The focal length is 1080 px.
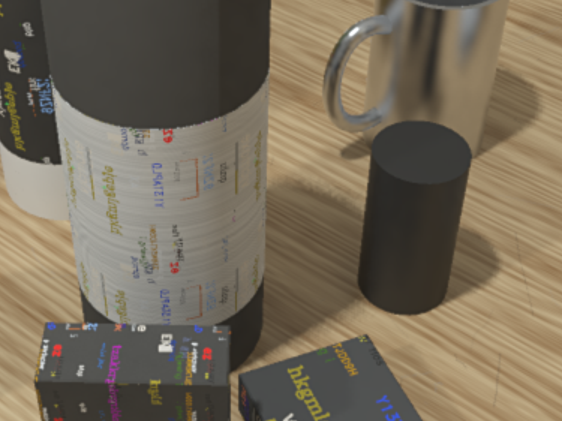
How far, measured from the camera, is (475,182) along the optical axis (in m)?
0.616

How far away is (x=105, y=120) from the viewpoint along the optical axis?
0.398 meters

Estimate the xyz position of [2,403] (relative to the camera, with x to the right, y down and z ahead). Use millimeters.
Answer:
(-128, 89, 493)

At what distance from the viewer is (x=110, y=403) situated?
410 millimetres

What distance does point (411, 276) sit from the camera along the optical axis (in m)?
0.522

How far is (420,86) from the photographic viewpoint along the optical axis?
0.581 metres

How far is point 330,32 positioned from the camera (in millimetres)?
723

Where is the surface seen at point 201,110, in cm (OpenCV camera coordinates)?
(-2.9, -3.7, 39.5)

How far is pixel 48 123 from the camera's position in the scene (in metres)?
0.536

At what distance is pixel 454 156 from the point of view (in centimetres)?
49.6

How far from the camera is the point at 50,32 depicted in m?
0.392
